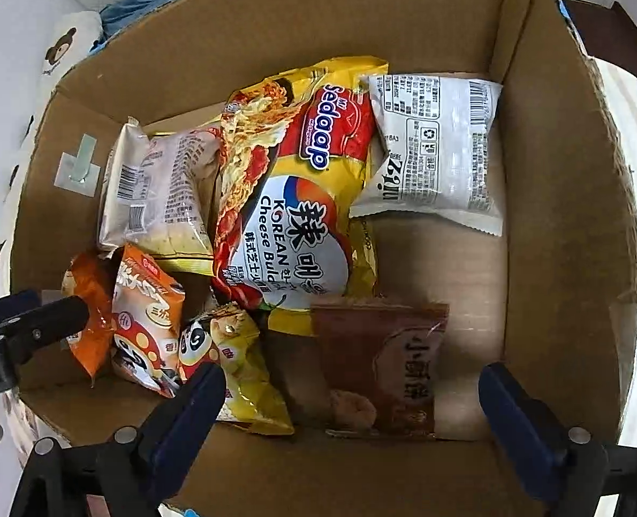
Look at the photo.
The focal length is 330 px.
The distance separating the cardboard box at (567, 231) and pixel (263, 446) is roughly 0.181 m.
Between pixel (289, 123) and the cardboard box at (567, 231), the lens is nearest to the cardboard box at (567, 231).
The range from the camera to pixel (488, 445) is 0.146 m.
Going straight from pixel (488, 445) to pixel (551, 101) covers 0.179 m.
Of the two, pixel (263, 446) and pixel (205, 290), the farther is pixel (205, 290).
Looking at pixel (344, 231) and pixel (551, 101), the camera sits closer to pixel (551, 101).
Pixel (593, 261) appears at a camera distance of 0.081 m.
